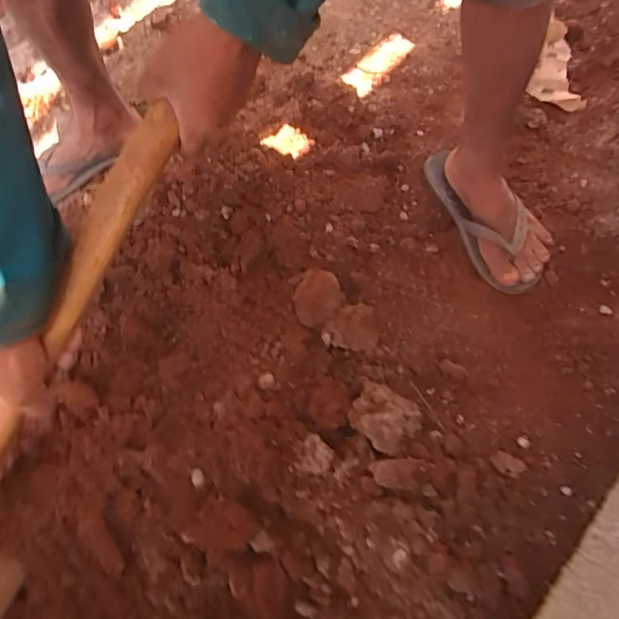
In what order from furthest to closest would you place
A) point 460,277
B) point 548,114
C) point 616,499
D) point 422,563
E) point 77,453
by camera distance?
point 548,114 → point 460,277 → point 77,453 → point 422,563 → point 616,499

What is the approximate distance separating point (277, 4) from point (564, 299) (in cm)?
61.3

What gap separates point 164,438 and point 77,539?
0.518ft

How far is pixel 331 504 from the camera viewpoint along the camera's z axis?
0.596 metres

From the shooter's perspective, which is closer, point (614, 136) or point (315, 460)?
point (315, 460)

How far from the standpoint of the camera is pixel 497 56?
0.511 m

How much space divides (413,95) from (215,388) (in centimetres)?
61.2

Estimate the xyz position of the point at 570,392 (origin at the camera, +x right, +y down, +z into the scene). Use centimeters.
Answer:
(32.5, 9.5, 65.6)

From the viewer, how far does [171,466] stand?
0.600m

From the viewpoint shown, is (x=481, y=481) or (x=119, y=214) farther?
(x=481, y=481)

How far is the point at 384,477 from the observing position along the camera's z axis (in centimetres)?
58.7

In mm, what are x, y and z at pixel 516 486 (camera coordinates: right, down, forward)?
(240, 199, 629)

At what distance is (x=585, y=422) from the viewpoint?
0.637 metres

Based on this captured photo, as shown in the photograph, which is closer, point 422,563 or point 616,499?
point 616,499

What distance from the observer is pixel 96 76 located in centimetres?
62.7

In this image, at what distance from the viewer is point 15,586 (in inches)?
24.59

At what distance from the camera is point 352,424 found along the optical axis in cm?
60.7

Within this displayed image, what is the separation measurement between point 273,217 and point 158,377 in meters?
0.294

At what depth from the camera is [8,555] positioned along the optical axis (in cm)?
62.9

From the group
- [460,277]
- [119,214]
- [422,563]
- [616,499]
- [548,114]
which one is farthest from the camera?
[548,114]

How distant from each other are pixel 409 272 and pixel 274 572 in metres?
0.429

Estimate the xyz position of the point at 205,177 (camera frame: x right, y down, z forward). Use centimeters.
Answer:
(-16.9, -21.5, 73.8)

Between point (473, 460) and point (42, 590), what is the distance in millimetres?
538
